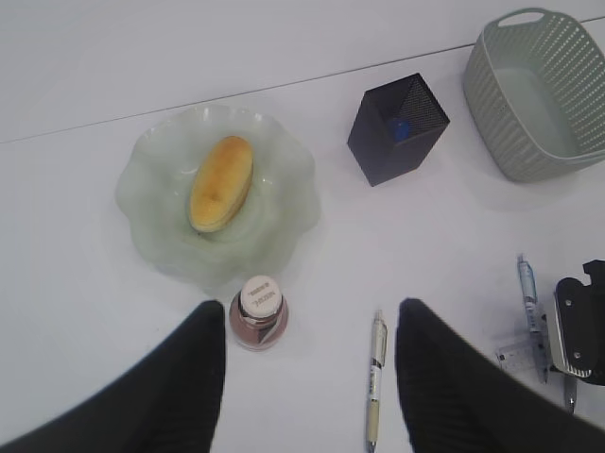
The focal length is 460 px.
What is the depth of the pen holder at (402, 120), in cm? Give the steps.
True size ≈ 12.2 cm
Opposite edges: (352, 152), (438, 103)
Apparent size = √((438 − 352)² + (152 − 103)²) = 99 px
Distance = focal length × true size / apparent size = 460 × 12.2 / 99 = 56.7 cm
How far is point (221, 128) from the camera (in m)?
0.55
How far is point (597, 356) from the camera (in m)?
0.39
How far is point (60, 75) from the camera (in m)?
0.60
